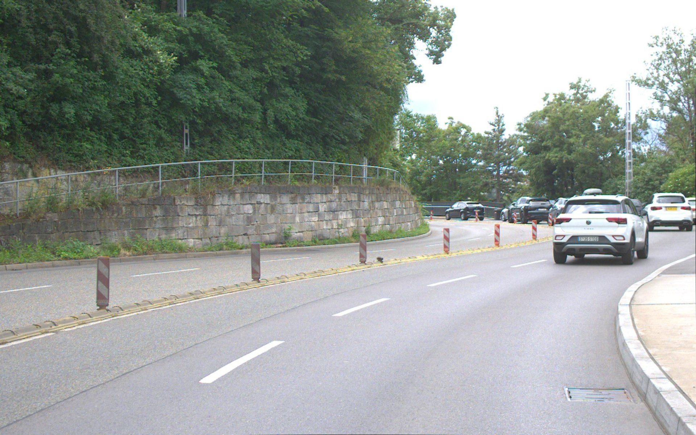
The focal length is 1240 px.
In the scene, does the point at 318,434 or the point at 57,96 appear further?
the point at 57,96

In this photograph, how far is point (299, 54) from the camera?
41.7 meters

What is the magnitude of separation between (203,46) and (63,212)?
373 inches

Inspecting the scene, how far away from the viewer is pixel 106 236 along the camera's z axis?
29.9 meters

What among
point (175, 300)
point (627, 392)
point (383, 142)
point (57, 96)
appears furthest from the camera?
point (383, 142)

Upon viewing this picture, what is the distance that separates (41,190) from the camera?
99.4 ft

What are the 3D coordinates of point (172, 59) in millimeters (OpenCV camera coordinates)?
(-4792, -4228, 34388)

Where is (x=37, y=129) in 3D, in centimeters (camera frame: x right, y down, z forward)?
(-743, -200, 2999)

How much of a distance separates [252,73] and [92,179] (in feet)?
27.2

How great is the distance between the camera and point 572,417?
349 inches

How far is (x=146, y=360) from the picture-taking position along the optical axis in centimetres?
1161

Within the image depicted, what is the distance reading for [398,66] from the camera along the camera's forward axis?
1737 inches

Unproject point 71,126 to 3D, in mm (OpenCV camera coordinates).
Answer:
(-7065, -2222, 32052)

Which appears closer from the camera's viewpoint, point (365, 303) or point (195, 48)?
point (365, 303)

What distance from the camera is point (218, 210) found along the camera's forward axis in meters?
34.7

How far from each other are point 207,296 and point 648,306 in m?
6.44

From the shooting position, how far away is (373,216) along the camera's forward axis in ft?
151

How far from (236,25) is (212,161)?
168 inches

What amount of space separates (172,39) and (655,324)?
23.7 meters

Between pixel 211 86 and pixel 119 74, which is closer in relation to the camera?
pixel 119 74

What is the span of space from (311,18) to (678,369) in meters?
36.0

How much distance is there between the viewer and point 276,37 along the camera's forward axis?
41051mm

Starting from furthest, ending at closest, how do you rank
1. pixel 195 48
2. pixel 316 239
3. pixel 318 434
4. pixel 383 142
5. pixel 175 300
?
1. pixel 383 142
2. pixel 316 239
3. pixel 195 48
4. pixel 175 300
5. pixel 318 434
